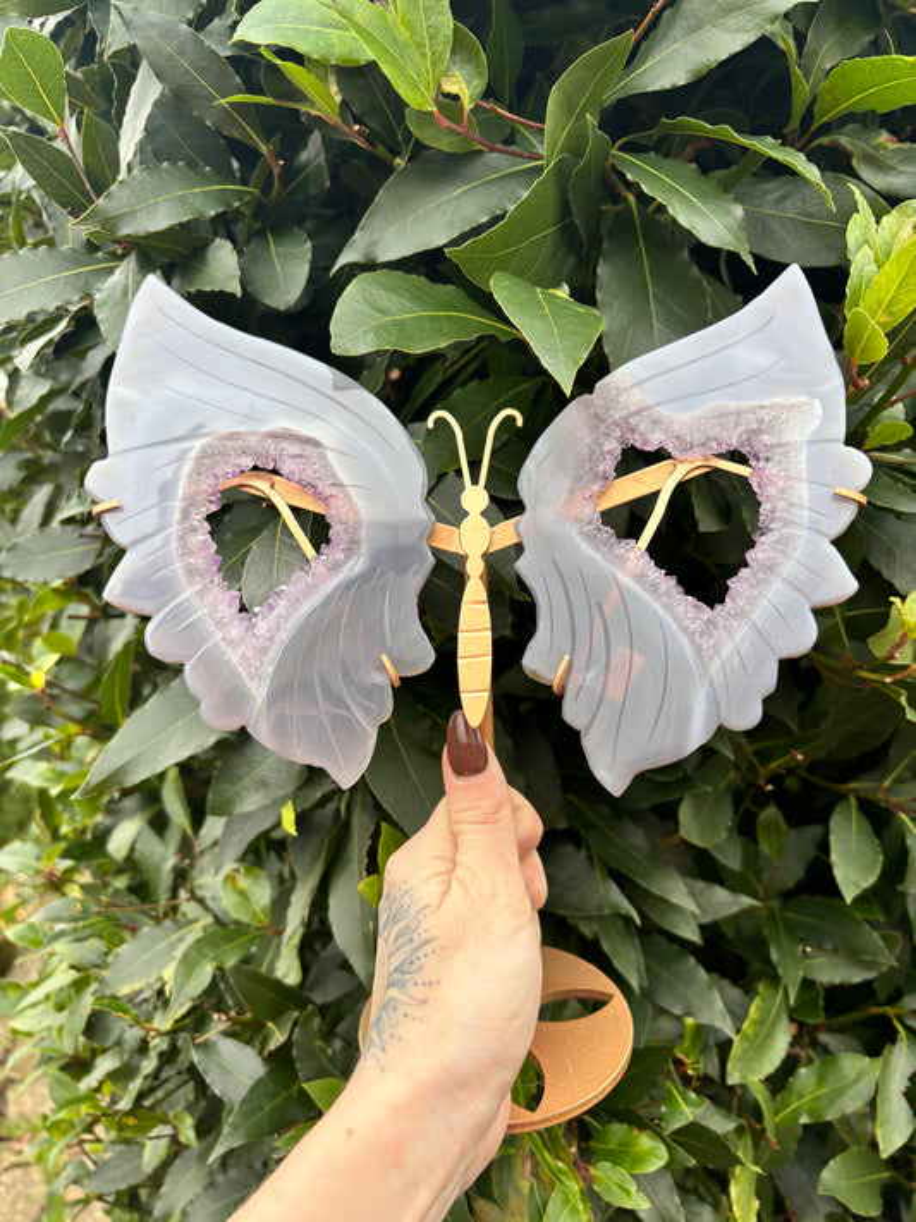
Out of the amethyst agate wing near 631,598 and the green leaf near 437,203, which has the greater longest dimension?
[a] the amethyst agate wing
[b] the green leaf
a
Distance between the butterfly sculpture near 389,530 and the green leaf near 437,203 please
[a] 0.048 meters
[b] 0.026 meters
[c] 0.087 meters
[d] 0.159 meters
d
How wide does the hand have to open to take the green leaf near 437,203?
[a] 0.040 meters
[b] 0.188 meters
[c] 0.087 meters
a
Set the gripper width for the amethyst agate wing near 631,598: how wide is it?
[a] 0.088 meters
[b] 0.150 meters
b
Can u tell how long the butterfly sculpture is
[a] 0.317 meters
[b] 0.171 meters
a
How far from the camera would you say the green leaf near 437,203 is?
[a] 0.485 meters
[b] 0.238 meters
a
